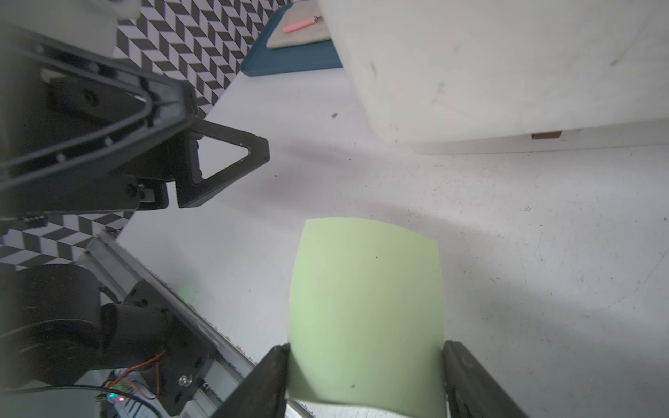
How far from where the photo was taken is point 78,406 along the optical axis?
292mm

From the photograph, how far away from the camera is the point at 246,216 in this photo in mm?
338

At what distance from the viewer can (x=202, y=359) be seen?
255 millimetres

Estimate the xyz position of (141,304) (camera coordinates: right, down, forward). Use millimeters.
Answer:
(-264, 107, 303)

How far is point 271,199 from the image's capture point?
0.333 meters

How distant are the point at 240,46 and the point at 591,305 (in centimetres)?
75.1

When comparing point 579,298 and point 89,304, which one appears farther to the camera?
point 89,304

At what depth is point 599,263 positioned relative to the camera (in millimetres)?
189

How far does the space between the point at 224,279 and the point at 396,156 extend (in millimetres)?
268

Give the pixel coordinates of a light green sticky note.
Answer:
(366,308)

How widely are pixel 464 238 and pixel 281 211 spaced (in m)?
0.224

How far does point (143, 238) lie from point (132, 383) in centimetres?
21.9

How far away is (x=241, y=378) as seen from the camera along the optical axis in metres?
0.246

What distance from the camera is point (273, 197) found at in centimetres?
33.4

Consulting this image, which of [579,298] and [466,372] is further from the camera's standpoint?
[579,298]

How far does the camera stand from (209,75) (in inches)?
20.78

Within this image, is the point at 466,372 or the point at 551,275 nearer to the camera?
the point at 466,372

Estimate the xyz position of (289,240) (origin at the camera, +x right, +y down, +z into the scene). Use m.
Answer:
(-0.069, 0.029, 0.296)
